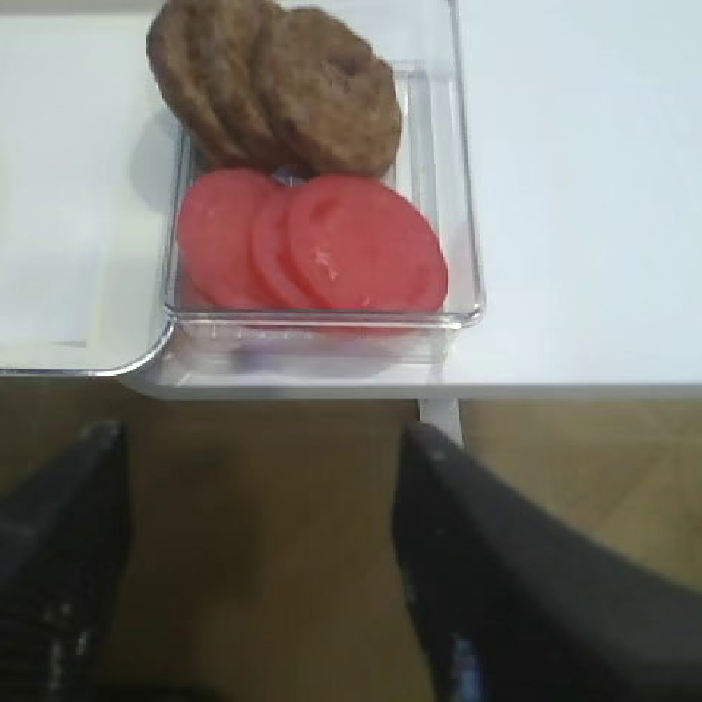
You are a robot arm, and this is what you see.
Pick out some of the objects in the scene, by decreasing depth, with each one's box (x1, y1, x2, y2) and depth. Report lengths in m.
1. clear plastic container: [164, 31, 484, 363]; 0.375 m
2. brown burger patty: [254, 7, 402, 177]; 0.342 m
3. red tomato slice: [288, 174, 448, 312]; 0.327 m
4. brown burger patty: [192, 0, 300, 168]; 0.324 m
5. red tomato slice: [177, 168, 284, 309]; 0.320 m
6. brown burger patty: [146, 0, 252, 165]; 0.319 m
7. red tomato slice: [252, 187, 323, 309]; 0.317 m

